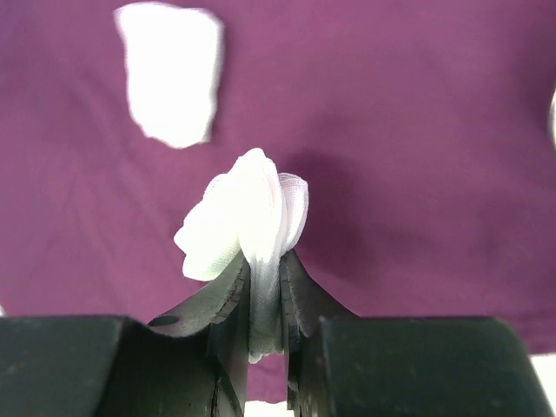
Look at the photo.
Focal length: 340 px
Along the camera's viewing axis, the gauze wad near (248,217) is 13.0 cm out.
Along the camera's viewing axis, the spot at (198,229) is 14.7 cm out.
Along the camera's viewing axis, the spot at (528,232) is 14.1 cm out.
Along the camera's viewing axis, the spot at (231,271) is 11.3 cm out.
